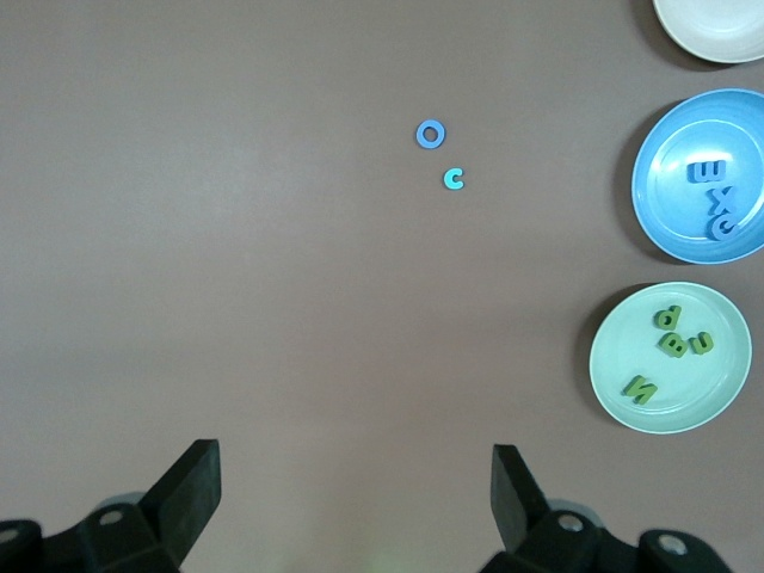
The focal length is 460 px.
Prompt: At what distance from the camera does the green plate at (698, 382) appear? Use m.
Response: The green plate at (698, 382) sits about 0.595 metres away.

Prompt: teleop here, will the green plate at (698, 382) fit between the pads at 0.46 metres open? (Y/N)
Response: Y.

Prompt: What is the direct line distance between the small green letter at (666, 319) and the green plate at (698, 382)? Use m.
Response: 0.100 metres or so.

